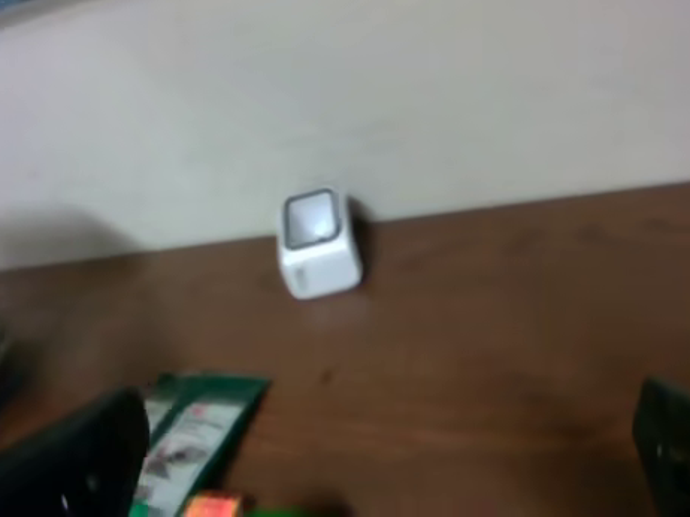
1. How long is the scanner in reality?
About 5.3 inches
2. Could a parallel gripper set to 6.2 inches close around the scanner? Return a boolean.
True
